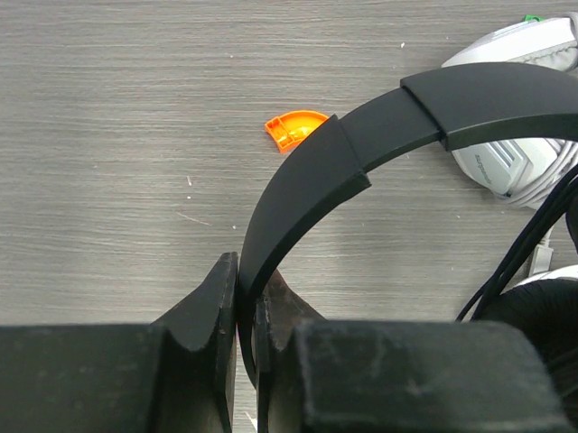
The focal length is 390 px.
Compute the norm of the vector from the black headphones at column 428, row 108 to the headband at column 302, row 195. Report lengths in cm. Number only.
3.3
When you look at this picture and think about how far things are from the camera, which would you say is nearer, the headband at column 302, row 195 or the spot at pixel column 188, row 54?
headband at column 302, row 195
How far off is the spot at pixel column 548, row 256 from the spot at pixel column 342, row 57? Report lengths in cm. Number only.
28.8
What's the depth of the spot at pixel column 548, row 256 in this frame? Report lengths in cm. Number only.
40.3
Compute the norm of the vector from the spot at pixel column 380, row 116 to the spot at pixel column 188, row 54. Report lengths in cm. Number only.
38.2
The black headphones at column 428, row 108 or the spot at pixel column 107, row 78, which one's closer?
black headphones at column 428, row 108
